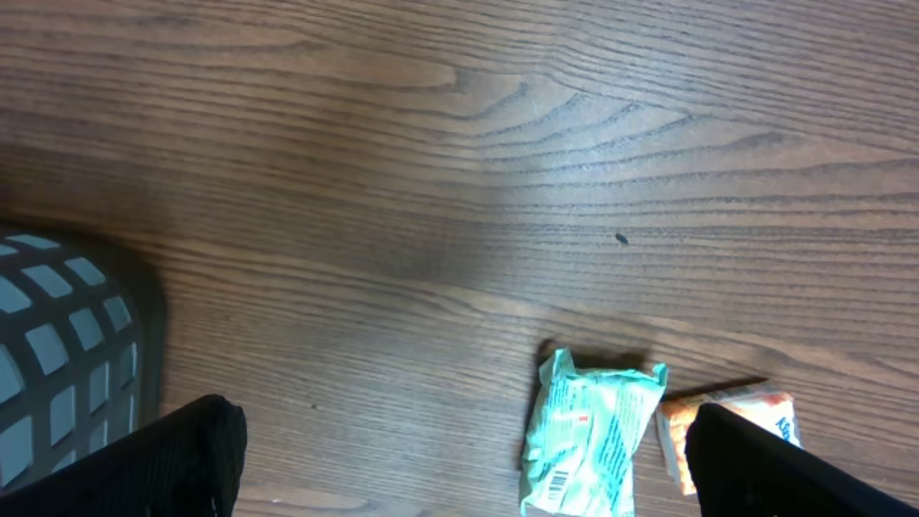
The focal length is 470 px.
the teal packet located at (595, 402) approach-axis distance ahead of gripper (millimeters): 134
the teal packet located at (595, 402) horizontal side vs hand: right
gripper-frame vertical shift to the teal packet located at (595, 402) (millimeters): 120 down
